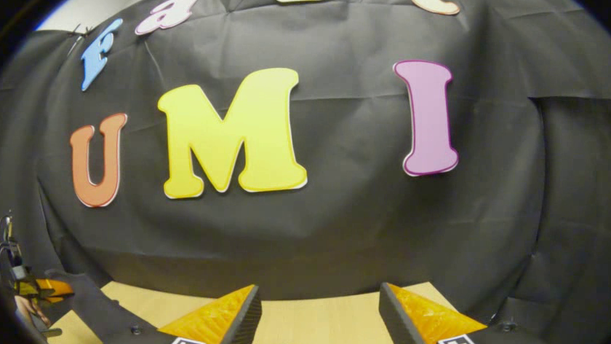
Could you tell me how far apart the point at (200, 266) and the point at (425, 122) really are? 74.5 centimeters
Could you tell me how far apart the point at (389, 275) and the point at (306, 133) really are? 49.4 centimeters
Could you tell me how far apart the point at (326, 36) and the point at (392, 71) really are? 21.6 centimeters
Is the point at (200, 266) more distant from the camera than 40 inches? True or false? false
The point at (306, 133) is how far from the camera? 53.8 centimeters
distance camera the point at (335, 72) 54.1 centimeters
